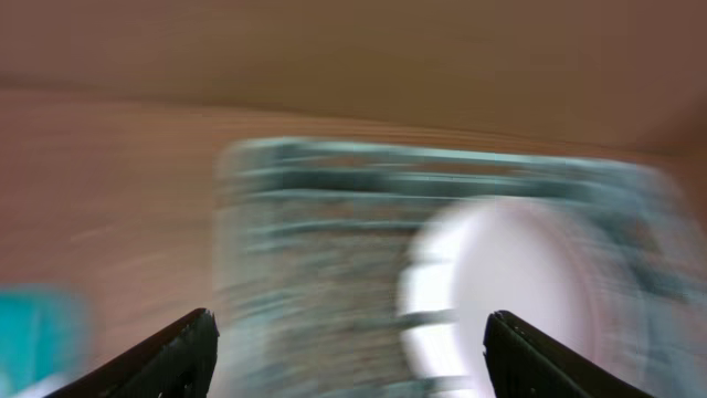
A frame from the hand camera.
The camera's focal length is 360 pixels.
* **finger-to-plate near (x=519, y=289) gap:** 38.1 cm
